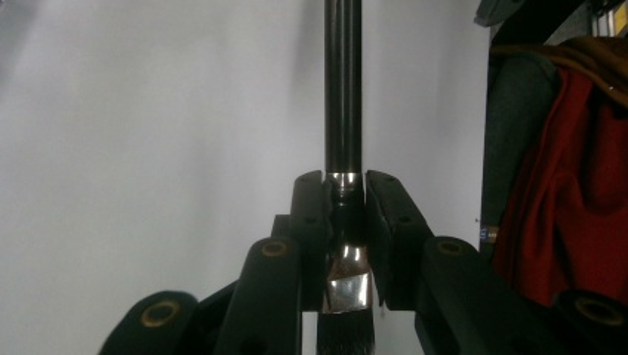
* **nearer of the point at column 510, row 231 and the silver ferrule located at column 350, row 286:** The silver ferrule located at column 350, row 286.
